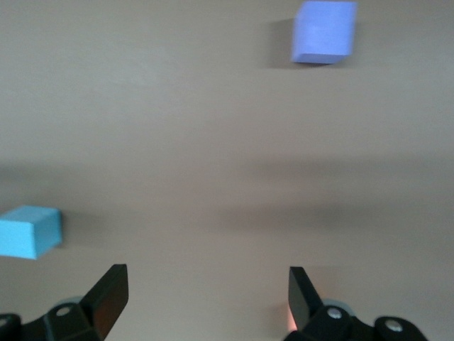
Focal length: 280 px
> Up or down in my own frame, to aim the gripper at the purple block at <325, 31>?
It's up.
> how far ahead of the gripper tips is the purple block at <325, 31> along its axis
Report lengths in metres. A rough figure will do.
0.19 m from the fingertips.
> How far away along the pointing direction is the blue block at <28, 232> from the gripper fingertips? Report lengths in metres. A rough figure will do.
Roughly 0.24 m ahead of the tips.
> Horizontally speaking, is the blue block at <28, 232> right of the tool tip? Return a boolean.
false
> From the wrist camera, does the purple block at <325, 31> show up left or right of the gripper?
Right!
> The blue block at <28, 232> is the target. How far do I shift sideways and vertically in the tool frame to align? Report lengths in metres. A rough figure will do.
Shift 0.29 m to the left and 0.06 m down.
